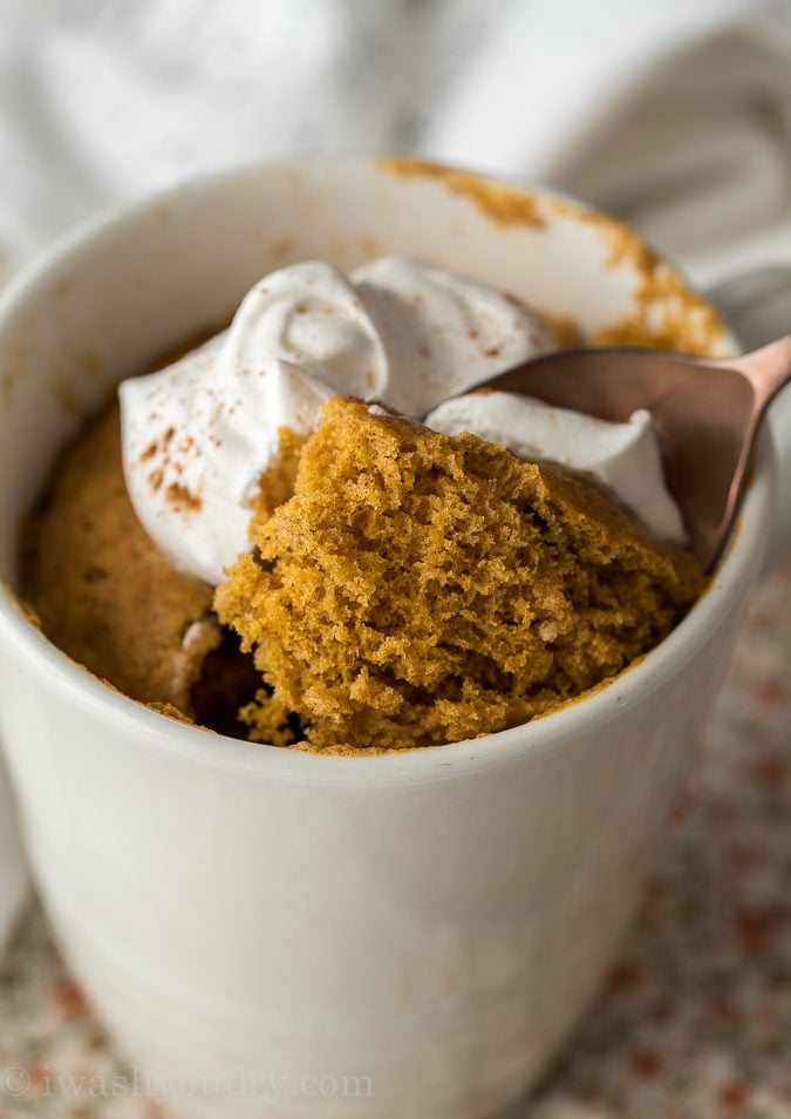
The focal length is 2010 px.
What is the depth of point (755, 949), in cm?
28.1
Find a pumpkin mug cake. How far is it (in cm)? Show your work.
Pixel: (356, 524)
Edges: (28, 529), (680, 524)
Size in pixels = sqrt((680 - 28)^2 + (529 - 524)^2) = 652 px
True size ≈ 6.9 cm
Depth = focal length * true size / size in pixels = 2010 * 6.9 / 652 = 21.3 cm
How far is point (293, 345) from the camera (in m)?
0.223
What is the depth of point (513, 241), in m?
0.258
